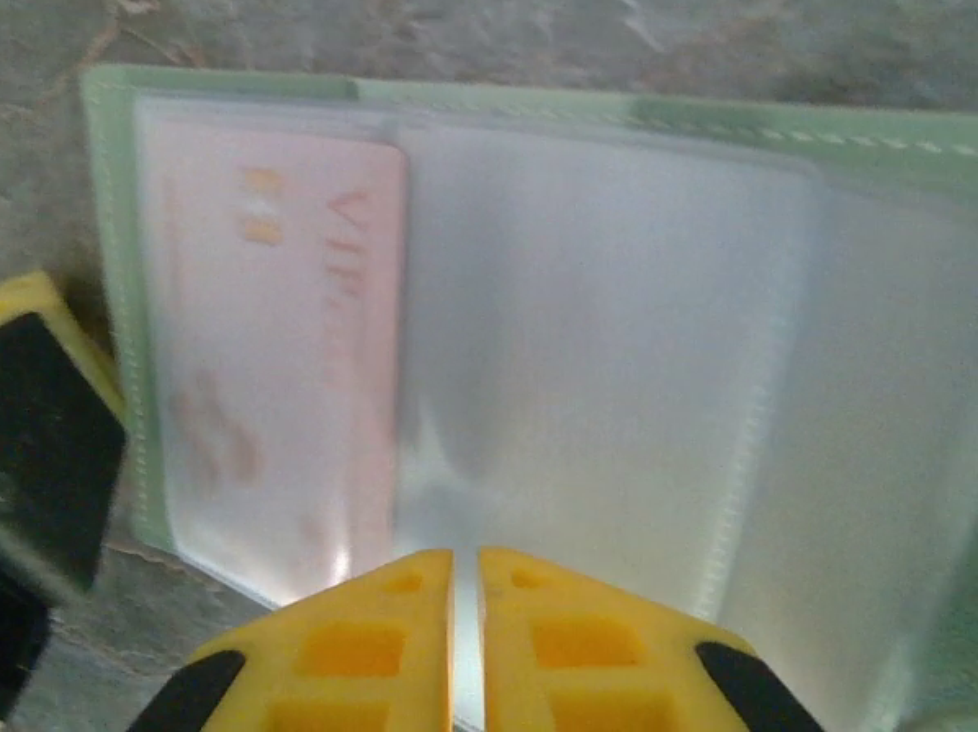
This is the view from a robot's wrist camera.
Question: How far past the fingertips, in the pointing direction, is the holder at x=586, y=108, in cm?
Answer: 2.2 centimeters

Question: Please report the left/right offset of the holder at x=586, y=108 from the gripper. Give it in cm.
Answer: Right 1.6 centimeters

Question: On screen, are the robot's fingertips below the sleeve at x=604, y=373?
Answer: Yes

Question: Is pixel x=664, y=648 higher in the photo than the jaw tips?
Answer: No

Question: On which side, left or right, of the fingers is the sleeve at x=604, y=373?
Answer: Right

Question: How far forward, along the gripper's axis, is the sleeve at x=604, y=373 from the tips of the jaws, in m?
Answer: 0.013 meters

